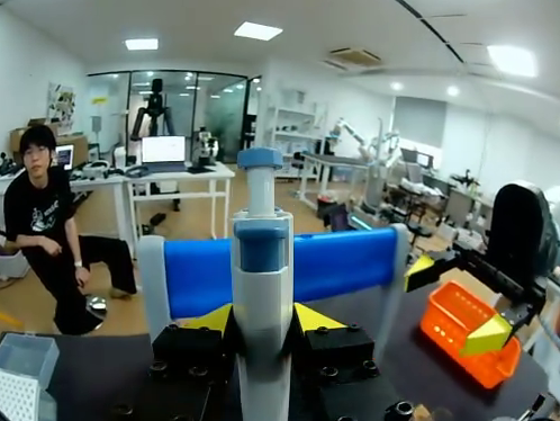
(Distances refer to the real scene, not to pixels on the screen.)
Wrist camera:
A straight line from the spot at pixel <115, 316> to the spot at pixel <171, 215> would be 167 cm long.
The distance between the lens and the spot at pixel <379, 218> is 250 cm.
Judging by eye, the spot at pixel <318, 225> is 295 cm from the camera.
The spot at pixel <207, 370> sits 6 cm from the camera.
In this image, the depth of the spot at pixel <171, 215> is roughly 267 cm.
